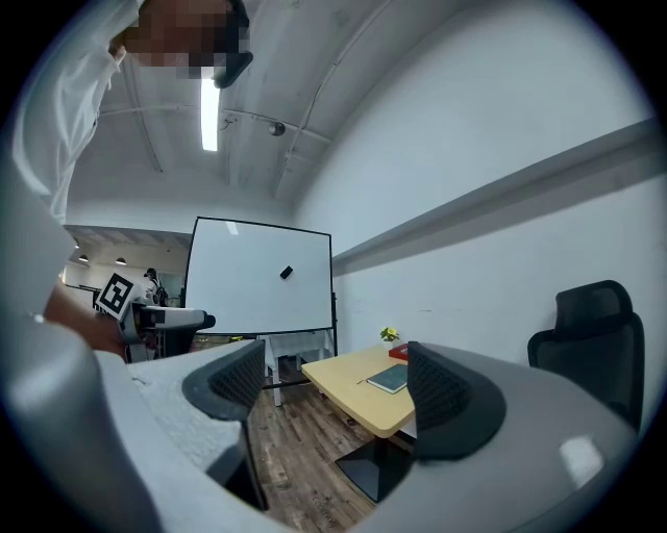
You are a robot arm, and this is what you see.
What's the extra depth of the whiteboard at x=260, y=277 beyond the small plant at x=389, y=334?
It's 26.5cm farther away.
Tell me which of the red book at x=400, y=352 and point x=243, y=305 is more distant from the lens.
Point x=243, y=305, by depth.
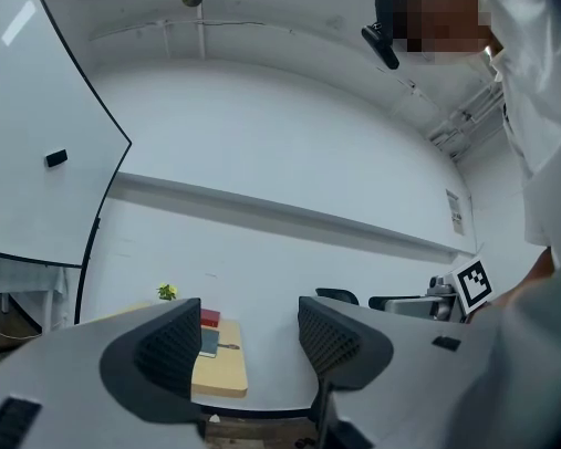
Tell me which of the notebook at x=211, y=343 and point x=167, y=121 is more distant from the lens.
Point x=167, y=121, by depth.
